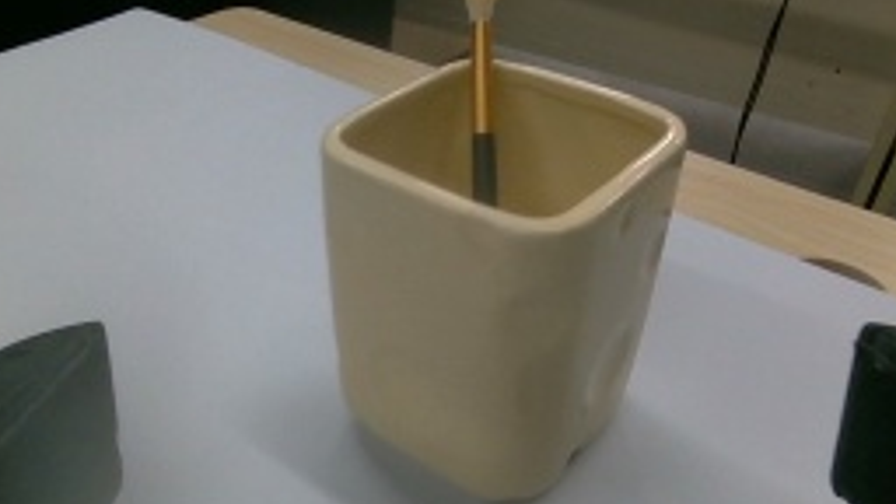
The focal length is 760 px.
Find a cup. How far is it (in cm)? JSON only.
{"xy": [491, 292], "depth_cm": 18.6}
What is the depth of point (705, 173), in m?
0.449
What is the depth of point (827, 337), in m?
0.306
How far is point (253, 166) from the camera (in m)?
0.415
